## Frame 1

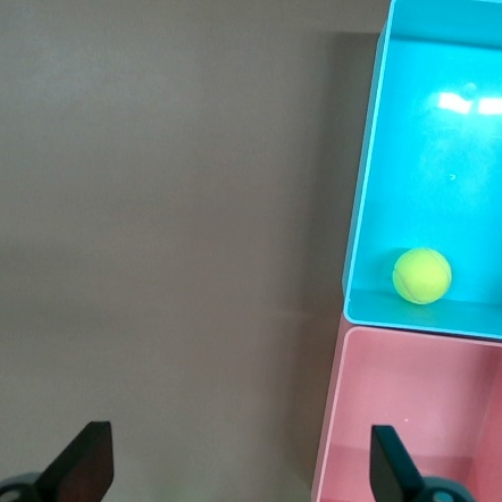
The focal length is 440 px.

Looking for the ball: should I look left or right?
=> Right.
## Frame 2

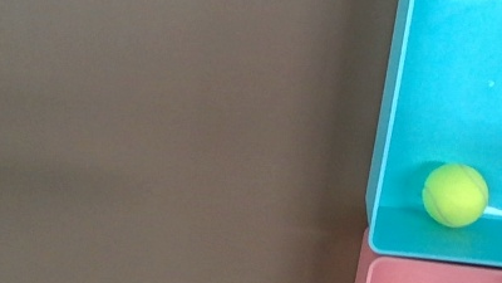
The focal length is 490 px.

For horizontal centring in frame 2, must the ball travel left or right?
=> Left.
